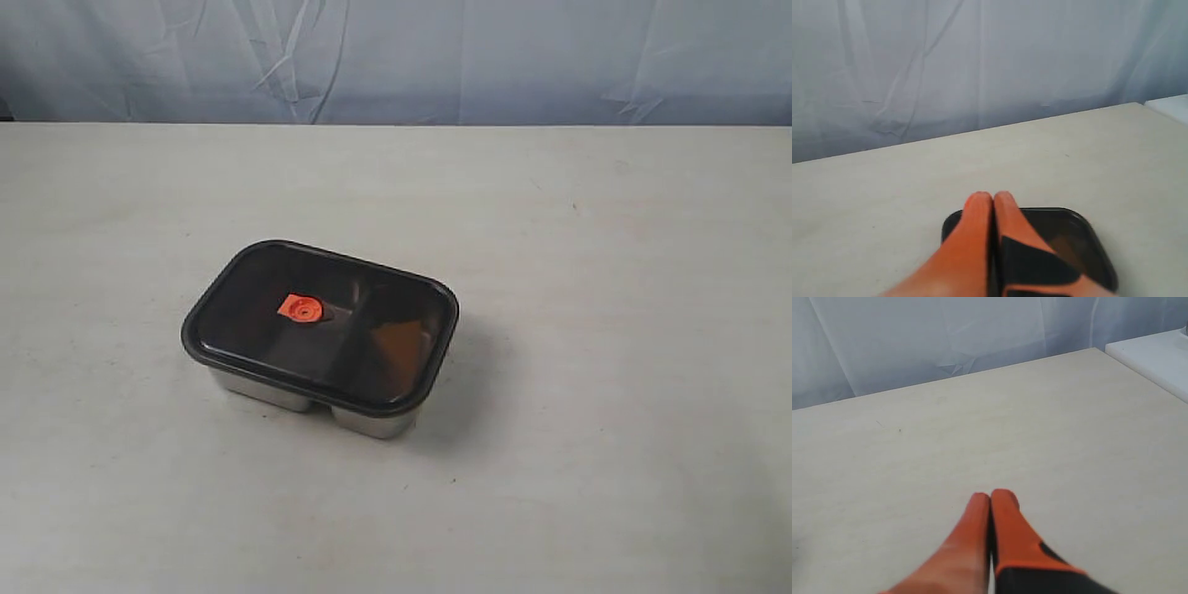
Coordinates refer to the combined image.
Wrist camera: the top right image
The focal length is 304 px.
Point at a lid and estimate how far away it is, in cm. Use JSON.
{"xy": [1082, 238], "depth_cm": 47.1}
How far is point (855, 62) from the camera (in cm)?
64.2
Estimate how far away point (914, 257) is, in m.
0.469
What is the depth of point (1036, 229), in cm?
49.0
